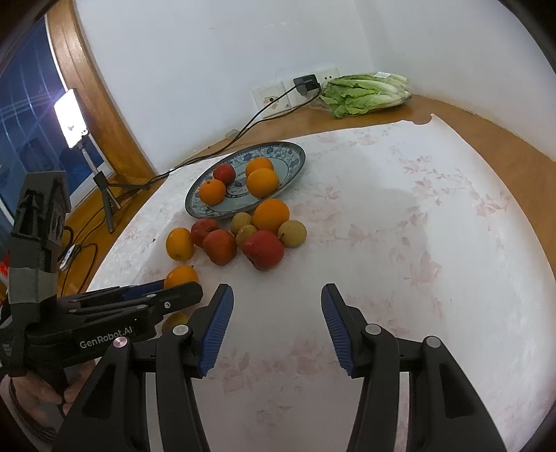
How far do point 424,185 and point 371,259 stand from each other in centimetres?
10.8

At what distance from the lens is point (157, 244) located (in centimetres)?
26.8

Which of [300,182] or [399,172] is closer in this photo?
[399,172]

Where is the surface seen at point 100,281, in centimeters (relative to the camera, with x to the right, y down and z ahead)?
(-29.1, 7.8, 25.8)

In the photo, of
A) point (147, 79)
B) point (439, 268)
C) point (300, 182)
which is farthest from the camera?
point (147, 79)

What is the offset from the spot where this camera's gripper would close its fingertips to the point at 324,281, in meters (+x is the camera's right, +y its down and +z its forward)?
(0.034, -0.001, 0.027)

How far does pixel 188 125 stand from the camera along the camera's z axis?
474 millimetres

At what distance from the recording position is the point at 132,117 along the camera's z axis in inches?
15.61

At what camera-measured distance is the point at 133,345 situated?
0.07 meters

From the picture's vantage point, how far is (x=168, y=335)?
69 mm

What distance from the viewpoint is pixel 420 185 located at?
181 mm

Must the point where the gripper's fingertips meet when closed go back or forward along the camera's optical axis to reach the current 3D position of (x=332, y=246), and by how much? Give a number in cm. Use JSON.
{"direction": "forward", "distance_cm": 4.6}

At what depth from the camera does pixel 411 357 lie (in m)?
0.06

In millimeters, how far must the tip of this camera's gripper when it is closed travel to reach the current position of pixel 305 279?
40

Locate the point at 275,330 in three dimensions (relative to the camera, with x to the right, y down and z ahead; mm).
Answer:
(-1, 68, 141)

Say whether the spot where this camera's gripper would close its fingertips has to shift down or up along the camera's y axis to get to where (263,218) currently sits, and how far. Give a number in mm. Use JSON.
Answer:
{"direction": "up", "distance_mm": 50}

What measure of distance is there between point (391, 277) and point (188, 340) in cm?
13.5

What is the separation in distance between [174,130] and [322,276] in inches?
20.79

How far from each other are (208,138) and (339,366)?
1.873ft

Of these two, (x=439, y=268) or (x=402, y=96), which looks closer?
(x=439, y=268)

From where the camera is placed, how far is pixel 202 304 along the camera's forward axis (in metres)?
0.17

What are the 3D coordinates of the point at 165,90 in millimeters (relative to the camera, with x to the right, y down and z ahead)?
(-279, -359, 393)

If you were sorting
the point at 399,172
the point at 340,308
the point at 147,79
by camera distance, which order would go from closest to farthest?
the point at 340,308 → the point at 399,172 → the point at 147,79

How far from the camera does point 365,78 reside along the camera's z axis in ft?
1.17

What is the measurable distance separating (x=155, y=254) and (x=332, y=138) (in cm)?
31.6

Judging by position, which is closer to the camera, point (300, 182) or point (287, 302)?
point (287, 302)

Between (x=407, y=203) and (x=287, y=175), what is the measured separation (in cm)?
14.6
